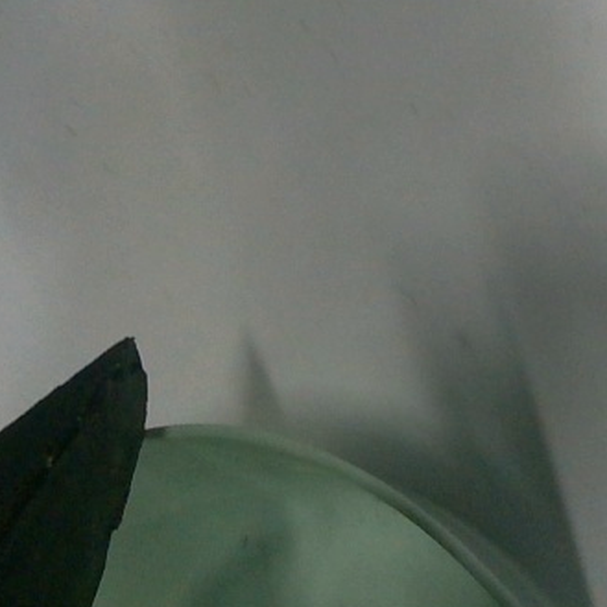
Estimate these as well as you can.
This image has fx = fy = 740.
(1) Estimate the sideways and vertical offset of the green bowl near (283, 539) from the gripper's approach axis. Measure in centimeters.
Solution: 2.9cm to the left; 5.5cm down.
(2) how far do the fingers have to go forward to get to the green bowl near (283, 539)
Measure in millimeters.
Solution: 12mm.
